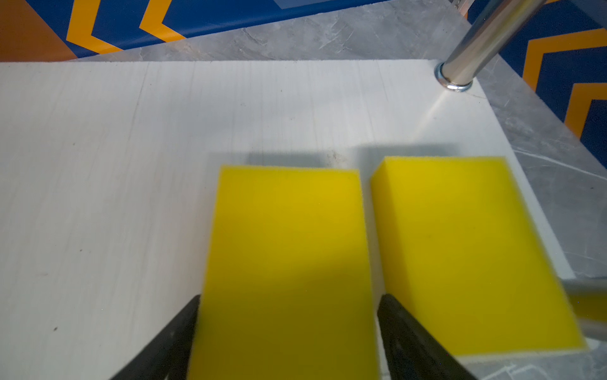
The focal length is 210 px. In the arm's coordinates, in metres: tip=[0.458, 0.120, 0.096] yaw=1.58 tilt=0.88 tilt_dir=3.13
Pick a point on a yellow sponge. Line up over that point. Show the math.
Yellow sponge: pixel (469, 273)
Where the gripper would land: (293, 305)
Error right in the picture ≈ 0.078 m
Error up in the picture ≈ 0.011 m
Picture right, in the arm's axes = (cos(yaw), sin(yaw)) = (cos(1.58), sin(1.58)) = (-0.009, 1.000)
Picture up, in the arm's axes = (-sin(yaw), cos(yaw)) = (-1.000, -0.009)
Move = error right × picture right + error up × picture up = 0.078 × (-0.009, 1.000) + 0.011 × (-1.000, -0.009) = (-0.012, 0.078) m
Target = tip + move = (0.458, 0.120) + (-0.012, 0.078) = (0.446, 0.198) m
Distance to move = √((-0.012)² + 0.078²) = 0.079 m
Lined up before the move (within 0.02 m)? 0.079 ≥ 0.02, so no
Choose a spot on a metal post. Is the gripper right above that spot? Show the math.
Metal post: pixel (504, 15)
Where the gripper would land: (293, 305)
Error right in the picture ≈ 0.130 m
Error up in the picture ≈ 0.148 m
Picture right, in the arm's axes = (cos(yaw), sin(yaw)) = (cos(1.58), sin(1.58)) = (-0.009, 1.000)
Picture up, in the arm's axes = (-sin(yaw), cos(yaw)) = (-1.000, -0.009)
Move = error right × picture right + error up × picture up = 0.130 × (-0.009, 1.000) + 0.148 × (-1.000, -0.009) = (-0.149, 0.129) m
Target = tip + move = (0.458, 0.120) + (-0.149, 0.129) = (0.309, 0.249) m
Distance to move = √((-0.149)² + 0.129²) = 0.197 m
Lined up (within 0.02 m)? 0.197 ≥ 0.02, so no
